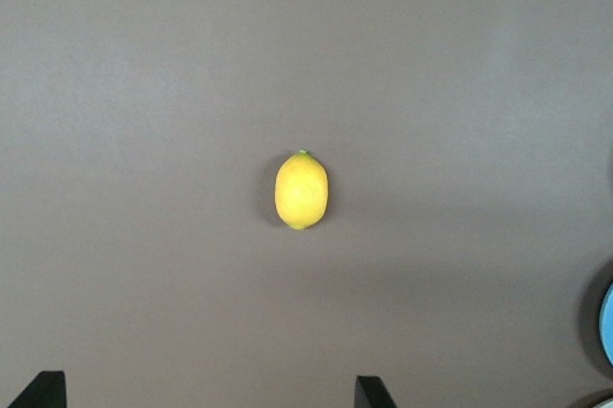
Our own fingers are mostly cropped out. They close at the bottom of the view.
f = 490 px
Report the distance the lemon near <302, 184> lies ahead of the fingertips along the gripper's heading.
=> The remaining forward travel before the fingers are even with the lemon near <302, 184> is 39.9 cm.
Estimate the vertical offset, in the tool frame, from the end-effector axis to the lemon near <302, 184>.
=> The gripper's vertical error to the lemon near <302, 184>, expressed in its own frame, is 6.2 cm up.
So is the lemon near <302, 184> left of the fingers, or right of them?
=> Relative to my fingers, the lemon near <302, 184> is on my right.
